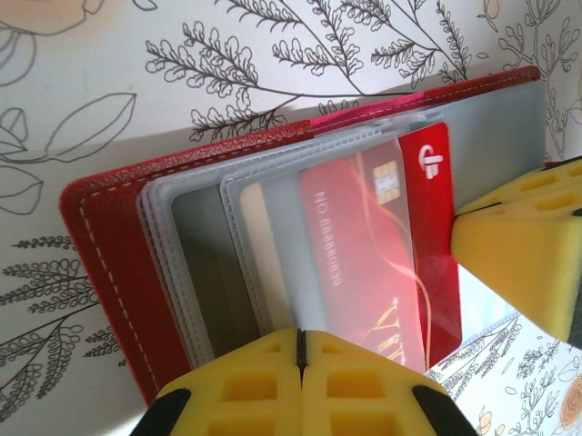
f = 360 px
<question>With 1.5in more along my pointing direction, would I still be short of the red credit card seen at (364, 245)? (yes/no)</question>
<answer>No</answer>
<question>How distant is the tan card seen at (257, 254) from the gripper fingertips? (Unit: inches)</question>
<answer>1.2in</answer>
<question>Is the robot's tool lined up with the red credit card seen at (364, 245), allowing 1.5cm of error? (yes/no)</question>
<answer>No</answer>
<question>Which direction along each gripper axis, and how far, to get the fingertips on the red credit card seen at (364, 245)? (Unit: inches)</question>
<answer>Right 0.7in, up 0.9in and forward 0.7in</answer>
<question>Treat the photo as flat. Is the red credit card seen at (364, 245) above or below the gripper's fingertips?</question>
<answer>Above</answer>
